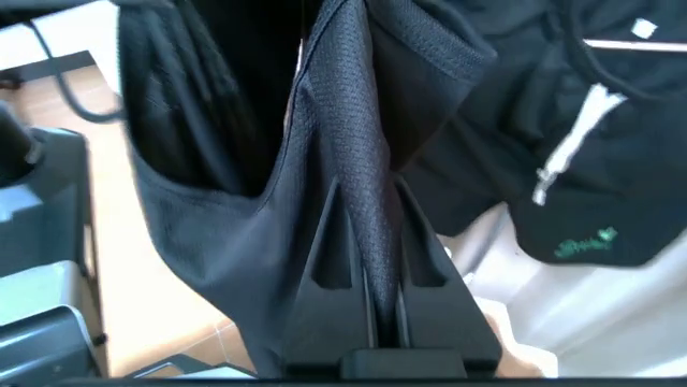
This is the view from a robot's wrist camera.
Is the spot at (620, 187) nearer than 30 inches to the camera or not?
Yes

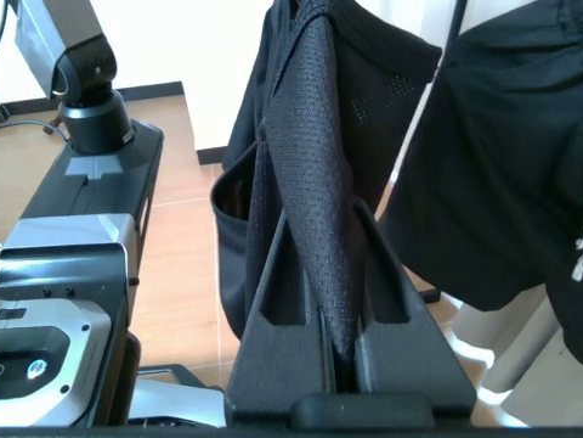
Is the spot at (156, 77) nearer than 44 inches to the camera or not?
No

